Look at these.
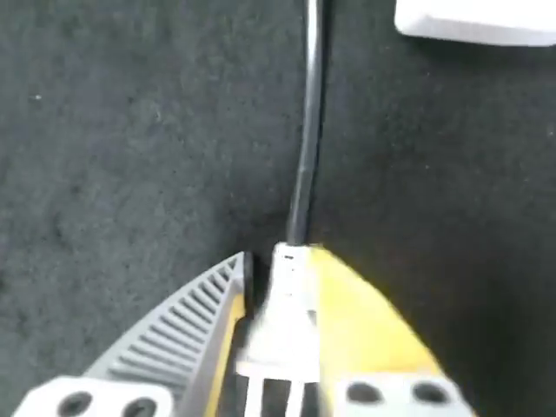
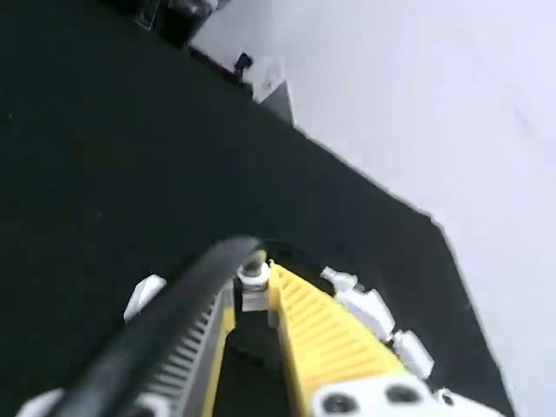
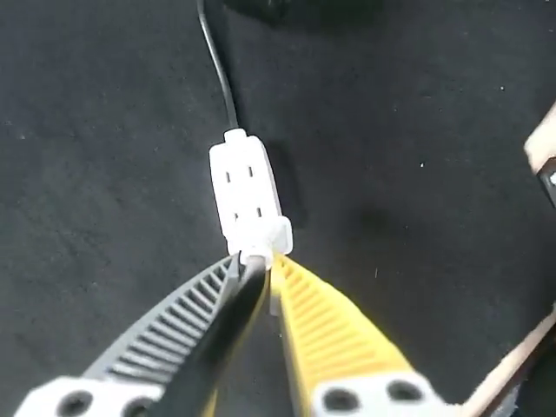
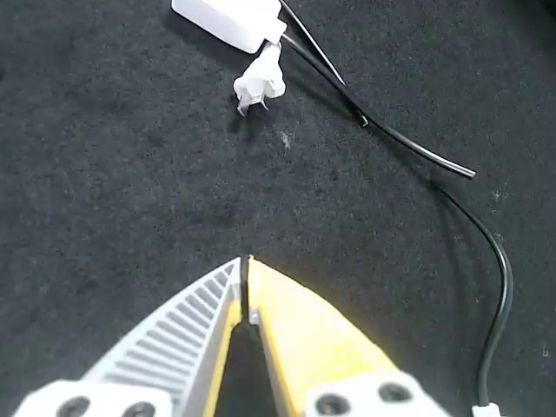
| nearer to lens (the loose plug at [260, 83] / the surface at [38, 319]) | surface at [38, 319] |
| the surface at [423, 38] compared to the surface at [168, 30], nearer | surface at [168, 30] |
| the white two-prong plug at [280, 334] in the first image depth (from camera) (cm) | 11 |
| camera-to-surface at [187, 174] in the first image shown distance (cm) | 12 |
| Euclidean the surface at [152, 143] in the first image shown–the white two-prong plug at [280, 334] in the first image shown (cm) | 7 |
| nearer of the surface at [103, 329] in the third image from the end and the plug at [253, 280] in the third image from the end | plug at [253, 280] in the third image from the end |
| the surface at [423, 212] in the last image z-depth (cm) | 22 |
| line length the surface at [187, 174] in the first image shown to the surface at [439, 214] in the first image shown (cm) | 8 |
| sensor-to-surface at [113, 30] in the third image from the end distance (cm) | 43 |
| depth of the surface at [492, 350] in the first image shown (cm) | 13 |
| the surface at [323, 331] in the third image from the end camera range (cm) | 10 |
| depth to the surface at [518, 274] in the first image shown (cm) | 13 |
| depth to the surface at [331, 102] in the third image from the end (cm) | 108 |
